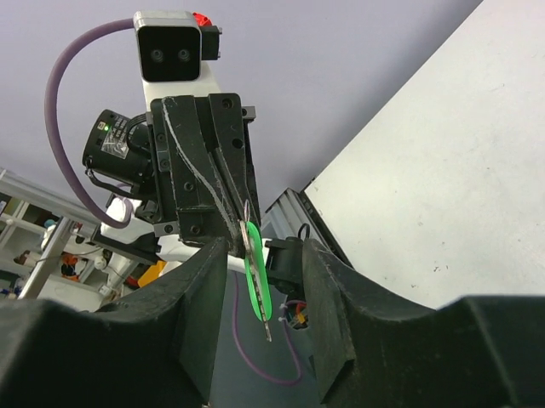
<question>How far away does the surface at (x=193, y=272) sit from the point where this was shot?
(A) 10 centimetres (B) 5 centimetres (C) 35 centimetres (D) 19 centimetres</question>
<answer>(A) 10 centimetres</answer>
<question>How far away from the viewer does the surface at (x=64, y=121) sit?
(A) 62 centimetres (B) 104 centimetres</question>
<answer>(A) 62 centimetres</answer>
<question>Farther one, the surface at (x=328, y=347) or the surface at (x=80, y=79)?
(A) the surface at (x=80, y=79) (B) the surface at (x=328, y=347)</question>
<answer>(A) the surface at (x=80, y=79)</answer>
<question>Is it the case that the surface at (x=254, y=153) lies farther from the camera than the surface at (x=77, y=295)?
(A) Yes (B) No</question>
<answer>(B) No</answer>
